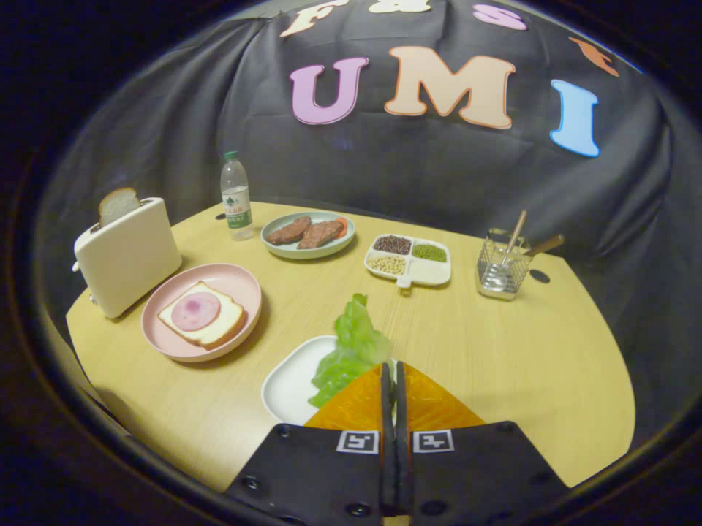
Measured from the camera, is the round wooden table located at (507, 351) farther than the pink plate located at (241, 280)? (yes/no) no
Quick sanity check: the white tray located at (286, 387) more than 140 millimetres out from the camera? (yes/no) yes
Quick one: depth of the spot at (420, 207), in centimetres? 69.7 centimetres
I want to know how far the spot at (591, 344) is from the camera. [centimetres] 22.9 centimetres
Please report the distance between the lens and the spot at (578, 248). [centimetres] 47.3 centimetres
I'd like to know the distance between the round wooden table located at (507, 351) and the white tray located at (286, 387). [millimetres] 299 millimetres
